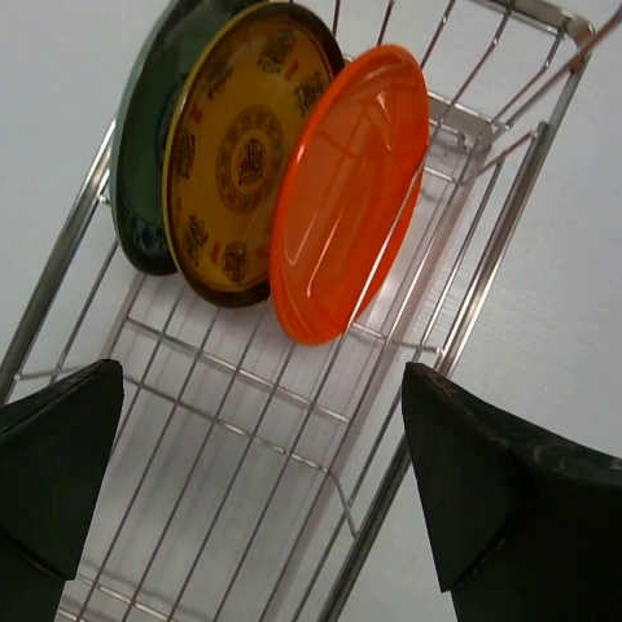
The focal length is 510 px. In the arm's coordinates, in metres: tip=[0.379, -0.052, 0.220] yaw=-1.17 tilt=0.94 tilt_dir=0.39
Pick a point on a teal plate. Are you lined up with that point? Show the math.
Teal plate: at (188, 26)
Spot straight below the gripper: (269, 356)
Gap right in the image ≈ -0.030 m
Gap up in the image ≈ 0.134 m
Image right, in the arm's axes = (cos(yaw), sin(yaw)) = (cos(-1.17), sin(-1.17)) = (0.390, -0.921)
Image up, in the arm's axes = (-sin(yaw), cos(yaw)) = (0.921, 0.390)
Move = gap right × image right + gap up × image up = -0.030 × (0.390, -0.921) + 0.134 × (0.921, 0.390) = (0.112, 0.080) m
Goal = tip + move = (0.379, -0.052) + (0.112, 0.080) = (0.491, 0.028) m
Distance to move = √(0.112² + 0.080²) = 0.138 m
Lined up (within 0.02 m)? 0.138 ≥ 0.02, so no
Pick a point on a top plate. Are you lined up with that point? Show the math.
Top plate: at (252, 91)
Spot straight below the gripper: (269, 356)
Gap right in the image ≈ -0.007 m
Gap up in the image ≈ 0.131 m
Image right, in the arm's axes = (cos(yaw), sin(yaw)) = (cos(-1.17), sin(-1.17)) = (0.390, -0.921)
Image up, in the arm's axes = (-sin(yaw), cos(yaw)) = (0.921, 0.390)
Move = gap right × image right + gap up × image up = -0.007 × (0.390, -0.921) + 0.131 × (0.921, 0.390) = (0.118, 0.058) m
Goal = tip + move = (0.379, -0.052) + (0.118, 0.058) = (0.497, 0.006) m
Distance to move = √(0.118² + 0.058²) = 0.131 m
Lined up (within 0.02 m)? 0.131 ≥ 0.02, so no
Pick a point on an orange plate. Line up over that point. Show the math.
Orange plate: at (355, 126)
Spot straight below the gripper: (269, 356)
Gap right in the image ≈ 0.048 m
Gap up in the image ≈ 0.125 m
Image right, in the arm's axes = (cos(yaw), sin(yaw)) = (cos(-1.17), sin(-1.17)) = (0.390, -0.921)
Image up, in the arm's axes = (-sin(yaw), cos(yaw)) = (0.921, 0.390)
Move = gap right × image right + gap up × image up = 0.048 × (0.390, -0.921) + 0.125 × (0.921, 0.390) = (0.134, 0.005) m
Goal = tip + move = (0.379, -0.052) + (0.134, 0.005) = (0.513, -0.047) m
Distance to move = √(0.134² + 0.005²) = 0.134 m
Lined up to begin with (within 0.02 m)? 0.134 ≥ 0.02, so no
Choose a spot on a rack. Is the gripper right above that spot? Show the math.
Rack: at (259, 463)
Spot straight below the gripper: (269, 356)
Gap right in the image ≈ -0.007 m
Gap up in the image ≈ -0.072 m
Image right, in the arm's axes = (cos(yaw), sin(yaw)) = (cos(-1.17), sin(-1.17)) = (0.390, -0.921)
Image up, in the arm's axes = (-sin(yaw), cos(yaw)) = (0.921, 0.390)
Move = gap right × image right + gap up × image up = -0.007 × (0.390, -0.921) + (-0.072) × (0.921, 0.390) = (-0.069, -0.022) m
Goal = tip + move = (0.379, -0.052) + (-0.069, -0.022) = (0.310, -0.074) m
Distance to move = √((-0.069)² + (-0.022)²) = 0.072 m
Lined up (within 0.02 m)? 0.072 ≥ 0.02, so no
